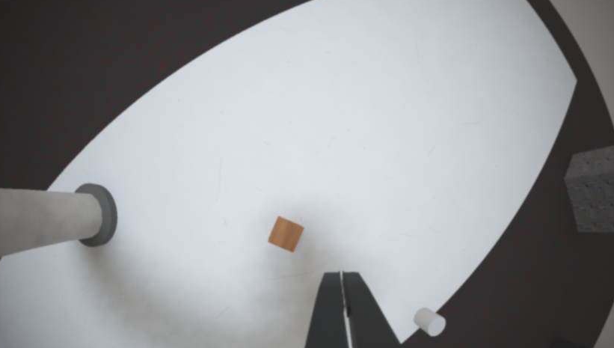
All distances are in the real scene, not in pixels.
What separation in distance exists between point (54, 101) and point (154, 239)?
1.438m

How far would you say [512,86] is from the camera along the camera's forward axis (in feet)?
1.327

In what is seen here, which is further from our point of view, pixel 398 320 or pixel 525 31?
pixel 525 31

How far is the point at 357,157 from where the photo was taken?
333mm

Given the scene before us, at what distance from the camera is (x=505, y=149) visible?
0.377 m

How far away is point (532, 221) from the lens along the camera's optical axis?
1.165m

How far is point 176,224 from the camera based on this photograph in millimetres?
292

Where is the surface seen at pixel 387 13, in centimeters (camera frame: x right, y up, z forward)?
(14.2, 28.7, 37.5)

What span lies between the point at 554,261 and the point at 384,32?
211.8cm

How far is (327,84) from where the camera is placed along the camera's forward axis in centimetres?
34.1

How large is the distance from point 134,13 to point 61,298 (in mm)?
1453

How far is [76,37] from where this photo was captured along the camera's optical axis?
36.49 inches

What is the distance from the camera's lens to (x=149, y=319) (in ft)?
0.879

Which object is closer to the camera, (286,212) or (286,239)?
(286,239)

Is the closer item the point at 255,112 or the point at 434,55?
the point at 255,112

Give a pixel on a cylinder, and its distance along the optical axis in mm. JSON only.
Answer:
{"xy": [429, 321], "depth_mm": 281}

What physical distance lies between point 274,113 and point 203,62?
0.442 feet

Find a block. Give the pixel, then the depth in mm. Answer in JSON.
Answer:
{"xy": [286, 234], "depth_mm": 279}

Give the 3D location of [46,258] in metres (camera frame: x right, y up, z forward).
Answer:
(-0.441, -0.142, 0.247)
